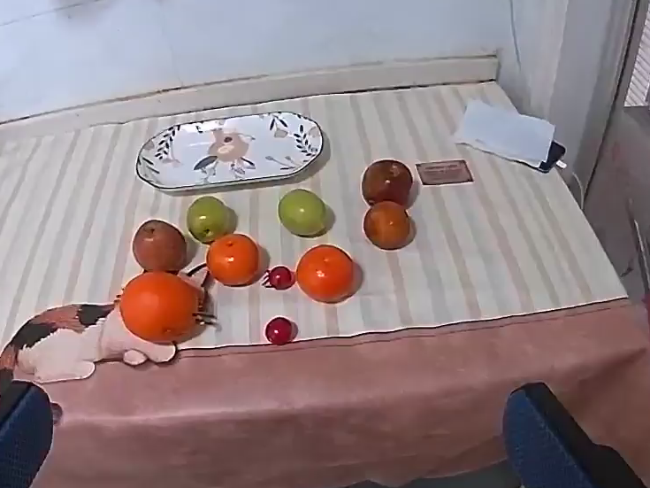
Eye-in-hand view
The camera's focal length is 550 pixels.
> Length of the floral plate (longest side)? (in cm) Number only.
27.9
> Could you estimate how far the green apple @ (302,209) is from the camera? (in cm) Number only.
66.0
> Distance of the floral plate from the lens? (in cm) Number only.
81.3
